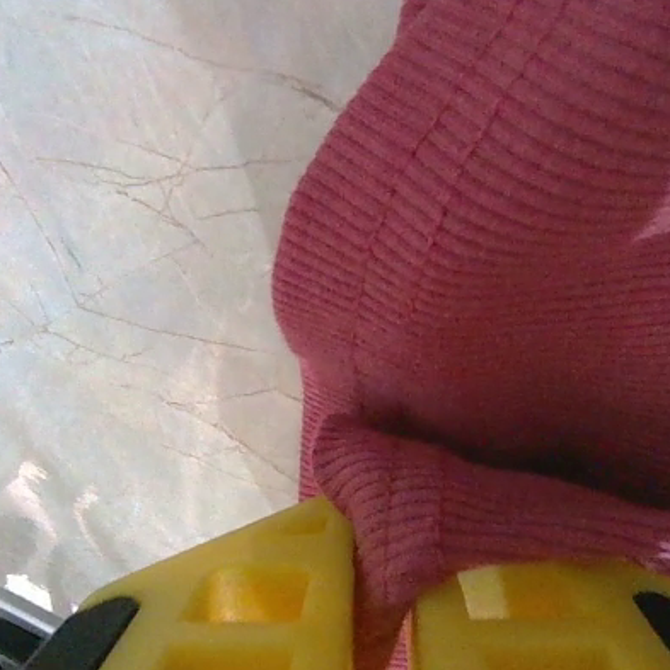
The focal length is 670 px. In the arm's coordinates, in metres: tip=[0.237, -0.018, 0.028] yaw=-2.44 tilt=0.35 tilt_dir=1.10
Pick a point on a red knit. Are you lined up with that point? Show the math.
Red knit: pixel (386, 587)
Where the gripper would land: (415, 441)
Error right in the picture ≈ 0.006 m, ignoring height (the point only appears left of the landing spot because of the viewpoint)
Error up in the picture ≈ 0.017 m, ignoring height (the point only appears below the landing spot because of the viewpoint)
Picture right, in the arm's axes = (cos(yaw), sin(yaw)) = (cos(-2.44), sin(-2.44)) = (-0.764, -0.645)
Picture up, in the arm's axes = (-sin(yaw), cos(yaw)) = (0.645, -0.764)
Move = error right · picture right + error up · picture up = 0.006 · (-0.764, -0.645) + 0.017 · (0.645, -0.764) = (0.006, -0.017) m
Goal = tip + move = (0.237, -0.018) + (0.006, -0.017) = (0.243, -0.035) m
Length of the move = √(0.006² + (-0.017)²) = 0.018 m
Lined up (within 0.02 m)? 0.018 < 0.02, so yes
